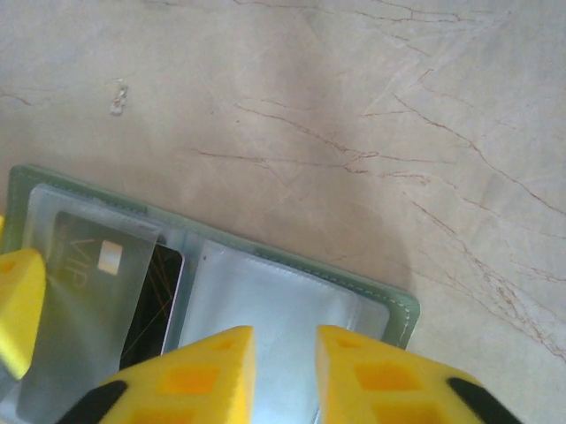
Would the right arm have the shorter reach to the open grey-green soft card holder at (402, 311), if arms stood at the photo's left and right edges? yes
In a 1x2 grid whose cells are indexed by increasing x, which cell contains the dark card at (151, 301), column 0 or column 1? column 0
